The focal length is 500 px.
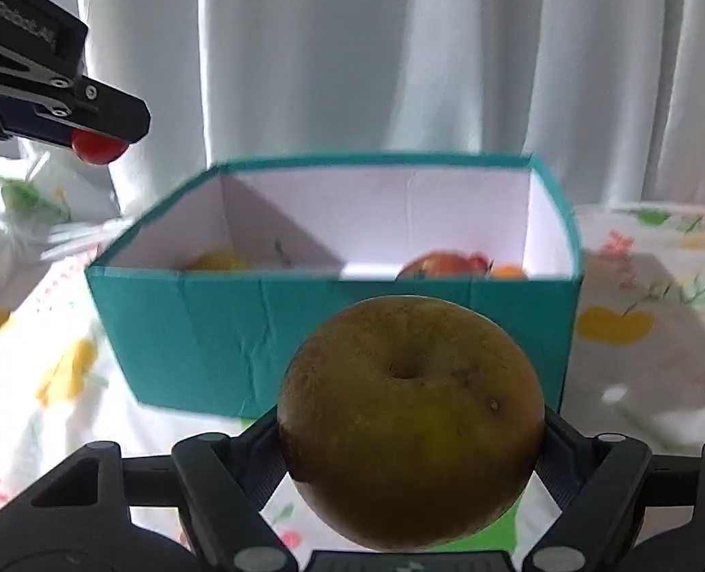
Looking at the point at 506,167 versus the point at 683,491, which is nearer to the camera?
the point at 683,491

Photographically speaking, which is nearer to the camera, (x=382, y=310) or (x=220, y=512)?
(x=220, y=512)

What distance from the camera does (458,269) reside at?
1.122 feet

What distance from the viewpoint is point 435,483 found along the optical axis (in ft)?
0.294

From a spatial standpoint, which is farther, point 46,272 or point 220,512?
point 46,272

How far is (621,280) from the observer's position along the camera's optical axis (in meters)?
0.406

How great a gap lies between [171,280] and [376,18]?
0.355 m

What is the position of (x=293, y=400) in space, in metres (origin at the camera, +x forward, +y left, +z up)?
(0.105, 0.013, -0.024)

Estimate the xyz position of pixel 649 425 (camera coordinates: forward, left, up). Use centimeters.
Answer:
(26.4, -18.0, -8.7)

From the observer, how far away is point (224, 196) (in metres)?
0.463

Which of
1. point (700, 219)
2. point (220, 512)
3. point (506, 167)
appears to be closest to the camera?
point (220, 512)

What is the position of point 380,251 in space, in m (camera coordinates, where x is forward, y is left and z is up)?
(0.464, -0.025, 0.031)

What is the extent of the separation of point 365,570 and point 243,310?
0.715 ft

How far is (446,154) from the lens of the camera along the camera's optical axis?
40.6 cm

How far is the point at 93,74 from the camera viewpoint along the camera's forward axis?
0.497 m

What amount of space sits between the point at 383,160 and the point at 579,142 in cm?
23.2

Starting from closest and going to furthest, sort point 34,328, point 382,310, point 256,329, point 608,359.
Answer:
point 382,310, point 256,329, point 608,359, point 34,328

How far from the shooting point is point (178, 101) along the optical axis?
52.5 cm

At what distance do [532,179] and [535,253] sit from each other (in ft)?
0.202

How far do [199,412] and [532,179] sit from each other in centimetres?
30.8

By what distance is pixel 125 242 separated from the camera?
1.070ft

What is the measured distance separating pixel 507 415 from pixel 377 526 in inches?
1.36

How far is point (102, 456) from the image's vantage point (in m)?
0.083
